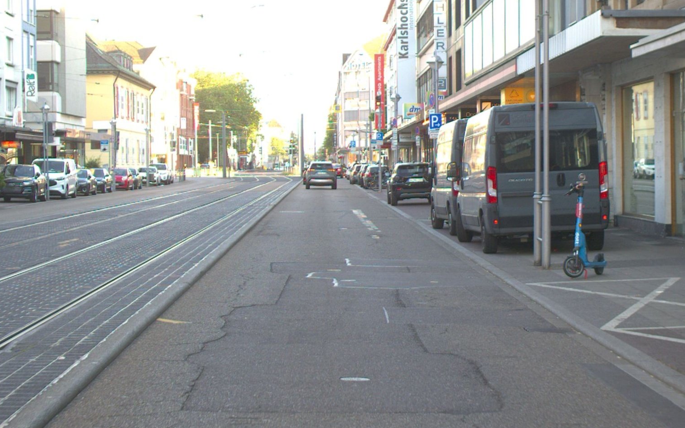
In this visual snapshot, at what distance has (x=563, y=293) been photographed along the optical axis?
18538 mm

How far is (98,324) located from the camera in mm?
13941

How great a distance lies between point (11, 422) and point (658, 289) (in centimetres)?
1150

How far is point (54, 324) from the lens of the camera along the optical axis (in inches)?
546

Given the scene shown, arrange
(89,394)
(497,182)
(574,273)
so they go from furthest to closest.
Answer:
(497,182)
(574,273)
(89,394)

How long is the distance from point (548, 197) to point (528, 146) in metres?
0.91

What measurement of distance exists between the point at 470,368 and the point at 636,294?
266 inches

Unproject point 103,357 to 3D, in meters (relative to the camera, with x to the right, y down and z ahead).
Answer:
(-1.75, 1.05, 11.45)

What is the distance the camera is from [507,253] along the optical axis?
2586 centimetres

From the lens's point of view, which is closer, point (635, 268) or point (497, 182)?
point (635, 268)

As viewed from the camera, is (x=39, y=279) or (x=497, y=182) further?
(x=497, y=182)

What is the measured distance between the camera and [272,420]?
363 inches

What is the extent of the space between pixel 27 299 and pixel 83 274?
3790mm

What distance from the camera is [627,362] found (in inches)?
491

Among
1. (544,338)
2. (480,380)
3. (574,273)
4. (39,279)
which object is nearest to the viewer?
(480,380)

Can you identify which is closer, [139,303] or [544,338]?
[544,338]

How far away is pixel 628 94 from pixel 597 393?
2449 centimetres

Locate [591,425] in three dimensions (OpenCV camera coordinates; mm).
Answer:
(1471, 1241, 9181)

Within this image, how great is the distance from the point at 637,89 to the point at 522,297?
16854mm

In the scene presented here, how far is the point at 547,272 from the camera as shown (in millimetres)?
21661

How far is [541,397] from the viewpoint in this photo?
10348 mm

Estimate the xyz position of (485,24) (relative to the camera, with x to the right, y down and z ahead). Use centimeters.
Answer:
(534, -703, 5795)

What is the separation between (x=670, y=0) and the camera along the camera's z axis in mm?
30279
